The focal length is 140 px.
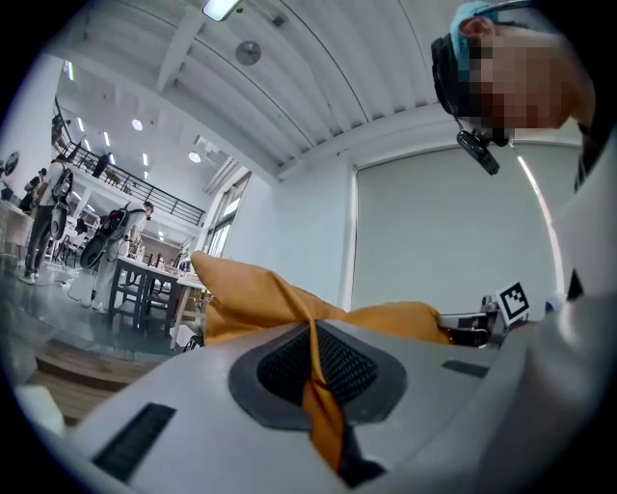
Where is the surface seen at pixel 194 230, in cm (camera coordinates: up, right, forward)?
(76.4, -501.2, 531.7)

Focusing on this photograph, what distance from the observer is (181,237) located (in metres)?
5.248

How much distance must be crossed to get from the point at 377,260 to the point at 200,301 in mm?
2703

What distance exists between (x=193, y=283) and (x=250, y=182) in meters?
2.477

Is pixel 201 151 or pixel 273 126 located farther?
pixel 201 151

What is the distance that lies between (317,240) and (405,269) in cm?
72.0

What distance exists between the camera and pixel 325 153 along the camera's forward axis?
5.023 ft

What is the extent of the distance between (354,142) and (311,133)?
54.2 centimetres

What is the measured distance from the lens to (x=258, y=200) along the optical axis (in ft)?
7.489

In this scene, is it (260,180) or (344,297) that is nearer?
(344,297)

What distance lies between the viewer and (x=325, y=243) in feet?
3.847

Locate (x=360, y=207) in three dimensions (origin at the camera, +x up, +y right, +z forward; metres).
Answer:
(0.377, 0.474, 1.311)

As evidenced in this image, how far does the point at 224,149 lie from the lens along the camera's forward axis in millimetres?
1458

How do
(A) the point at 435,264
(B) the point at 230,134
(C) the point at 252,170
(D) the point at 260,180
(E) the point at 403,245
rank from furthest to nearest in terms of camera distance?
1. (D) the point at 260,180
2. (C) the point at 252,170
3. (B) the point at 230,134
4. (E) the point at 403,245
5. (A) the point at 435,264

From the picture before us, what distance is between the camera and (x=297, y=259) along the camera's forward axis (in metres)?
1.304

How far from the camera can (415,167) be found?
1.075m

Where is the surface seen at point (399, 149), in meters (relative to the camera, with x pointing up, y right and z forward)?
(0.996, 0.902, 1.164)

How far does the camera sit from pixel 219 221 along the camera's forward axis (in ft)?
13.793

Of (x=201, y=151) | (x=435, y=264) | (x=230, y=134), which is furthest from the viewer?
(x=201, y=151)

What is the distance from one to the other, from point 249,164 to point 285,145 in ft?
1.803

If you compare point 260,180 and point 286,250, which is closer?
point 286,250

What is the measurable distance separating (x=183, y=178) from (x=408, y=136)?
7471 millimetres

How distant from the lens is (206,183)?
5511 millimetres
